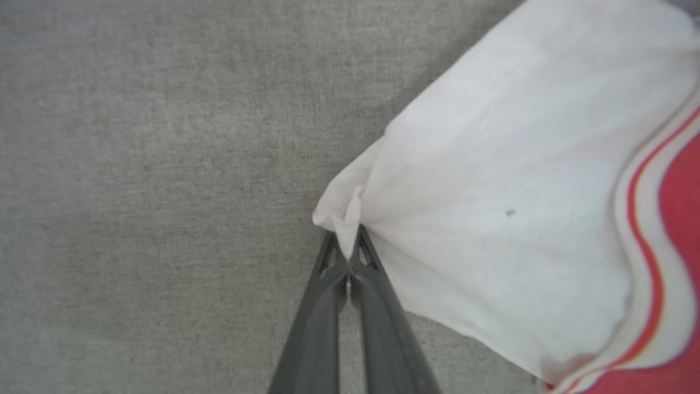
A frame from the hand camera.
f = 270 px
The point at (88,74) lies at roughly 8.6 cm from the camera.
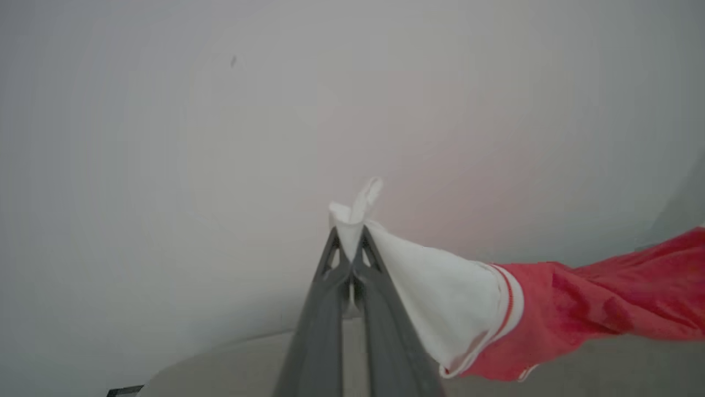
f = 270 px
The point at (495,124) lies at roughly 37.1 cm from the camera.
